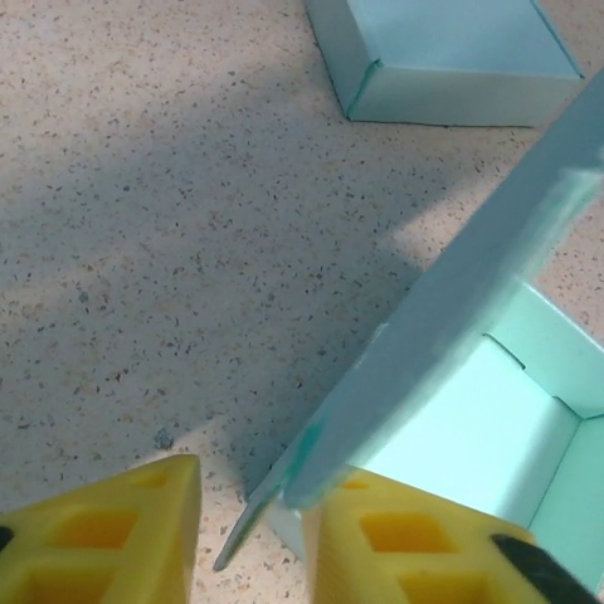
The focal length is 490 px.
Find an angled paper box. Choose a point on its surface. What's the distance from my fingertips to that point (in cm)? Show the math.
Where the fingertips would meet: pixel (250, 481), depth ≈ 9.3 cm
Angled paper box: pixel (415, 62), depth ≈ 27.4 cm
Ahead = object depth - fingertip depth = 27.4 - 9.3 = 18.1 cm
Right of the fingertips ≈ 9.6 cm
Down from the fingertips ≈ -16.9 cm
Straight-line distance = √(ahead² + right² + down²) = √(18.1² + 9.6² + (-16.9)²) = 26.6 cm
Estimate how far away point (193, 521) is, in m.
0.09
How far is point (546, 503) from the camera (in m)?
0.22
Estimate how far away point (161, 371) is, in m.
0.21
